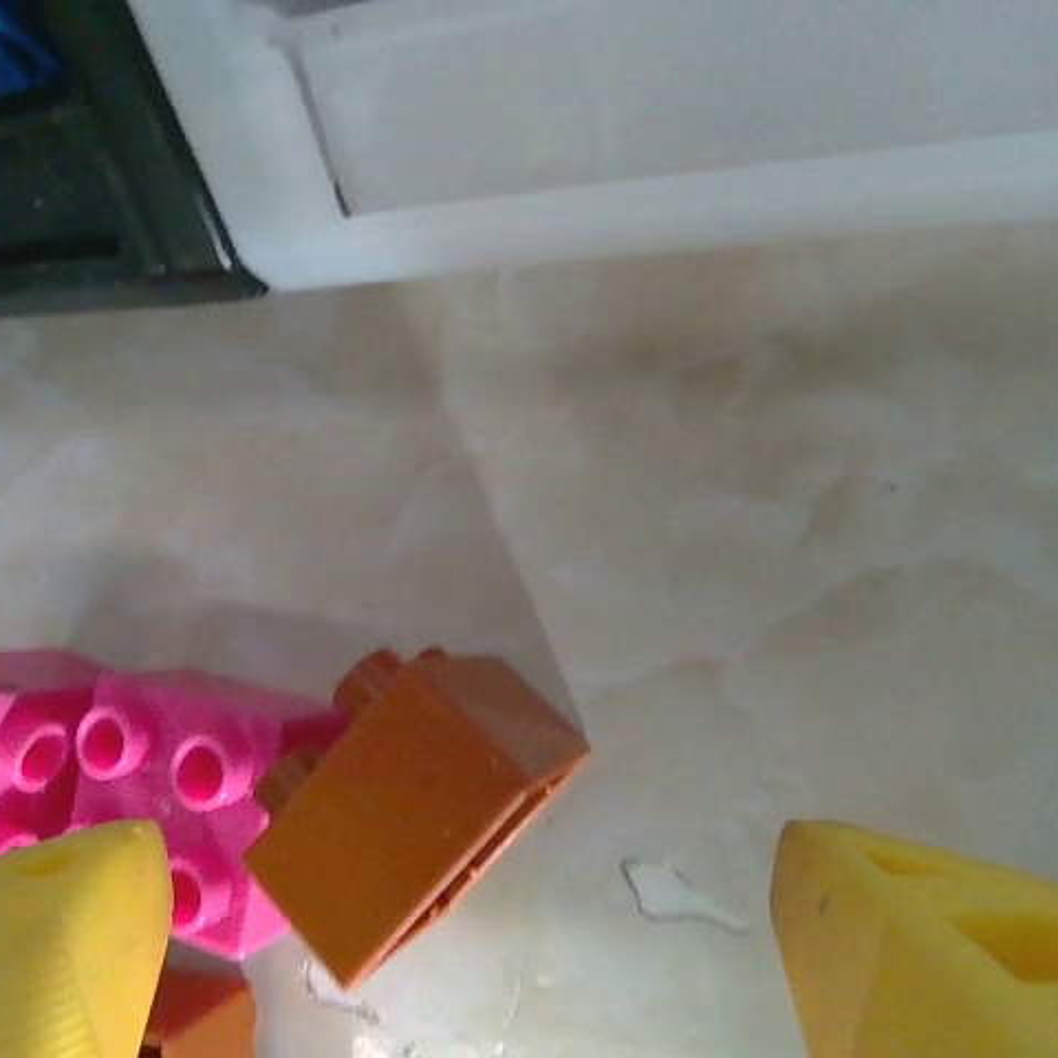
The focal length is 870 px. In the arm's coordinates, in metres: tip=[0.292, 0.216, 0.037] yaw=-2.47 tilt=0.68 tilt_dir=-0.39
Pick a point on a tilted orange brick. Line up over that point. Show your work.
Tilted orange brick: at (419, 814)
Where the gripper would land: (473, 865)
Gap right in the image ~ -0.004 m
Gap up in the image ~ 0.006 m
Image right, in the arm's axes = (cos(yaw), sin(yaw)) = (cos(-2.47), sin(-2.47)) = (-0.783, -0.622)
Image up, in the arm's axes = (-sin(yaw), cos(yaw)) = (0.622, -0.783)
Move = gap right * image right + gap up * image up = -0.004 * (-0.783, -0.622) + 0.006 * (0.622, -0.783) = (0.007, -0.002) m
Goal = tip + move = (0.292, 0.216) + (0.007, -0.002) = (0.299, 0.214) m
Length of the move = sqrt(0.007**2 + (-0.002)**2) = 0.007 m
Already lined up (within 0.02 m)? 0.007 < 0.02, so yes
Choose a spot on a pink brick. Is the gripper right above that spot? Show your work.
Pink brick: at (65, 772)
Where the gripper would land: (473, 865)
Gap right in the image ~ -0.067 m
Gap up in the image ~ 0.006 m
Image right, in the arm's axes = (cos(yaw), sin(yaw)) = (cos(-2.47), sin(-2.47)) = (-0.783, -0.622)
Image up, in the arm's axes = (-sin(yaw), cos(yaw)) = (0.622, -0.783)
Move = gap right * image right + gap up * image up = -0.067 * (-0.783, -0.622) + 0.006 * (0.622, -0.783) = (0.056, 0.037) m
Goal = tip + move = (0.292, 0.216) + (0.056, 0.037) = (0.348, 0.253) m
Length of the move = sqrt(0.056**2 + 0.037**2) = 0.067 m
Lined up (within 0.02 m)? 0.067 >= 0.02, so no
